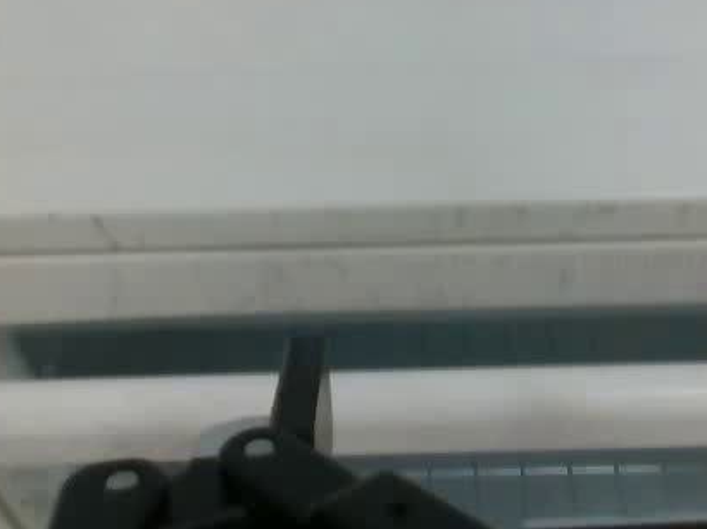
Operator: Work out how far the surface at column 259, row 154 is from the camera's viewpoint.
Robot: The depth of the surface at column 259, row 154 is 29.0 cm.
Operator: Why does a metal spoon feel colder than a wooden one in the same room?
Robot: Metal conducts heat away from your hand faster than wood does.
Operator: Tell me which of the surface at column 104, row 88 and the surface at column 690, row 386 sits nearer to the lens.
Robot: Measured from the camera, the closer of the surface at column 104, row 88 and the surface at column 690, row 386 is the surface at column 690, row 386.
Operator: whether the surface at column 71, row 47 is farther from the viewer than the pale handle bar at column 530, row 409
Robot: yes
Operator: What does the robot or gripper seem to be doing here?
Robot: Reaching toward a pale handle-like bar
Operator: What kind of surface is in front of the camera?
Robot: A plain, pale, smooth panel
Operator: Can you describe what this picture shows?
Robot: A black gripper is in front of a long pale horizontal bar, with a dark gap and a plain whitish panel above it.
